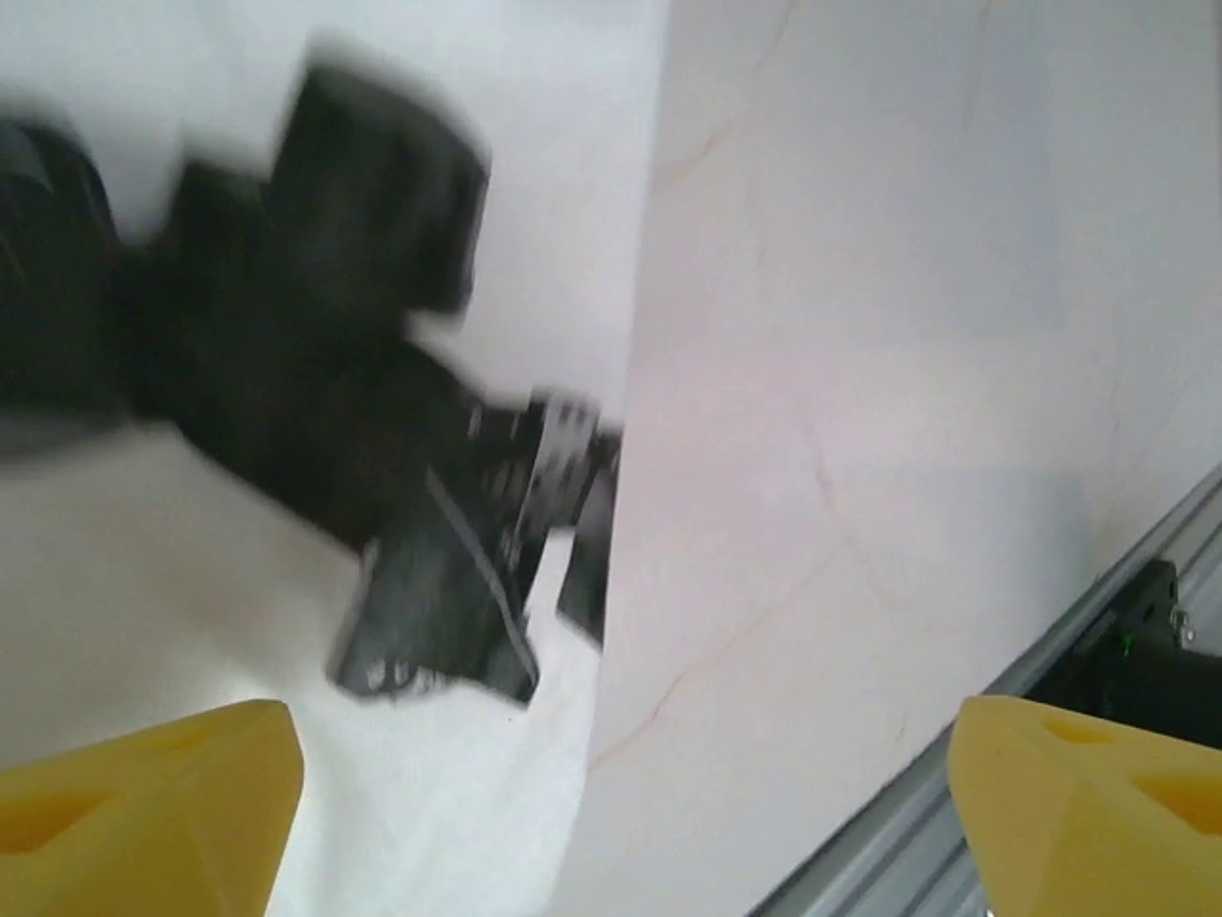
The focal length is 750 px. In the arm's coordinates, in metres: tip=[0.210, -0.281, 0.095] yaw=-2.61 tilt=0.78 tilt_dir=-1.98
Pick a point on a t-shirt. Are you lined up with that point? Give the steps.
T-shirt: at (231, 633)
Spot straight below the gripper: (417, 637)
Error right in the picture ~ -0.029 m
Error up in the picture ~ 0.003 m
Picture right, in the arm's axes = (cos(yaw), sin(yaw)) = (cos(-2.61), sin(-2.61)) = (-0.862, -0.507)
Picture up, in the arm's axes = (-sin(yaw), cos(yaw)) = (0.507, -0.862)
Move = error right * picture right + error up * picture up = -0.029 * (-0.862, -0.507) + 0.003 * (0.507, -0.862) = (0.027, 0.012) m
Goal = tip + move = (0.210, -0.281) + (0.027, 0.012) = (0.237, -0.269) m
Distance to move = sqrt(0.027**2 + 0.012**2) = 0.030 m
Lined up (within 0.02 m)? 0.030 >= 0.02, so no
